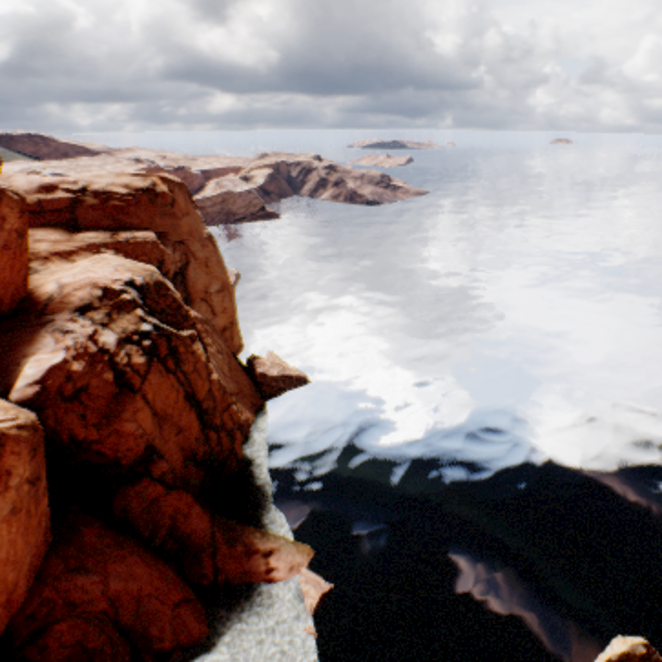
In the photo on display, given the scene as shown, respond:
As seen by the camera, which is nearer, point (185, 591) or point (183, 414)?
point (185, 591)

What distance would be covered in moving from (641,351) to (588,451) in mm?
22162

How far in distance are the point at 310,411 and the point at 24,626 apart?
93.6ft

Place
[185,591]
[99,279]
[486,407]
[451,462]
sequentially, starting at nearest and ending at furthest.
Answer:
[185,591]
[99,279]
[451,462]
[486,407]

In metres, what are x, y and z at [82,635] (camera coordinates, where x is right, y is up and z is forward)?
(-9.92, -12.45, 27.91)

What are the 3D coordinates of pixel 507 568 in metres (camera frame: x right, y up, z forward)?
(10.70, -13.95, 35.06)

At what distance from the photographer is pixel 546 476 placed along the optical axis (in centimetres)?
4231

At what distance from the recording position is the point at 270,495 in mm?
43457

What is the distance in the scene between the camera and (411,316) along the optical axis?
74.0m

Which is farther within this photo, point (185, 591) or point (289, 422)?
point (289, 422)

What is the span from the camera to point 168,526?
3476 centimetres

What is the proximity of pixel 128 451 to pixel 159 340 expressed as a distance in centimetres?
681

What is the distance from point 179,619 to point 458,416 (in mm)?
27667

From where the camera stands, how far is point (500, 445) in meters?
46.5

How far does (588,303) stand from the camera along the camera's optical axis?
7477 centimetres

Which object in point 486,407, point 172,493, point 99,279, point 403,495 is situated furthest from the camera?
point 486,407

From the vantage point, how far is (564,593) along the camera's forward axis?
32922 millimetres

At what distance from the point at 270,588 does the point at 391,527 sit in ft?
27.7

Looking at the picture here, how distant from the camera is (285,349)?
66773mm

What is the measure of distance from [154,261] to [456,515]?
1285 inches

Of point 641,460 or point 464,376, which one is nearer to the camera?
point 641,460

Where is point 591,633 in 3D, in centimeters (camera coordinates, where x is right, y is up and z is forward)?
(1374, -1570, 3048)

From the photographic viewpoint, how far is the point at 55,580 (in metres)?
28.9
